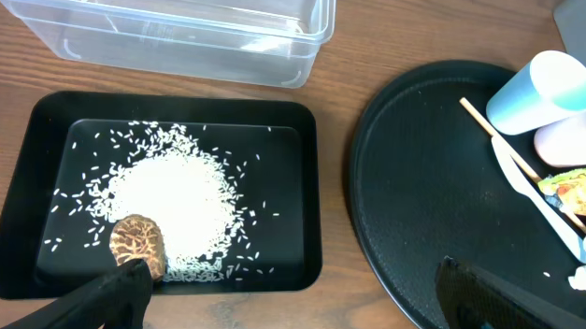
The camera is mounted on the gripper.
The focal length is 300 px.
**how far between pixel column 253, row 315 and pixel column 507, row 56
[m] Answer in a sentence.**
The vector from pixel column 253, row 315 to pixel column 507, row 56 has a length of 0.489 m.

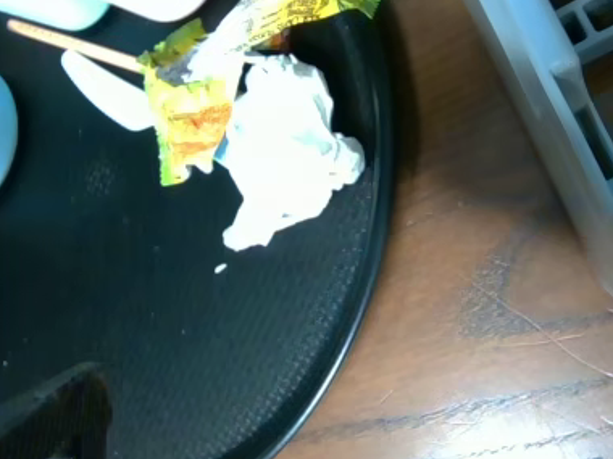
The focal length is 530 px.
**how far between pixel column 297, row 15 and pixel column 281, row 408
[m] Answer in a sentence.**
The vector from pixel column 297, row 15 to pixel column 281, row 408 has a length of 0.163 m.

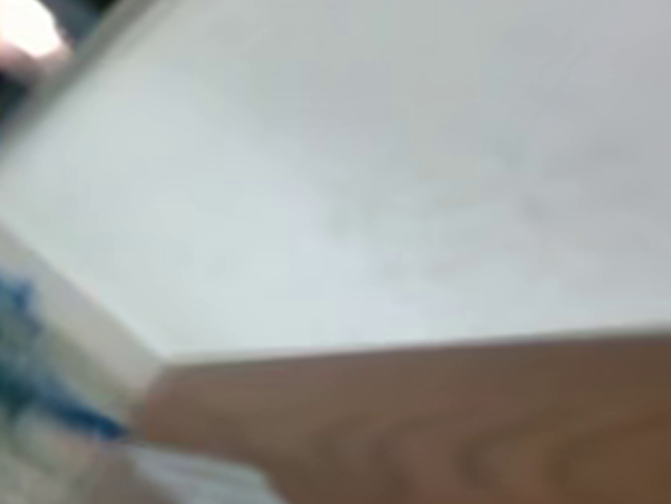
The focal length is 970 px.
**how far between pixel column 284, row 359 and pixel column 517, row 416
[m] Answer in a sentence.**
The vector from pixel column 284, row 359 to pixel column 517, row 416 has a length of 0.413 m.

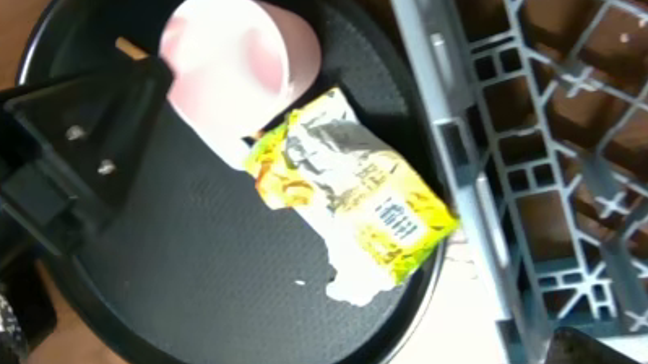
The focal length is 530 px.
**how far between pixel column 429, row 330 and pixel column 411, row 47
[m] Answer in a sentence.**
The vector from pixel column 429, row 330 to pixel column 411, row 47 has a length of 0.220 m.

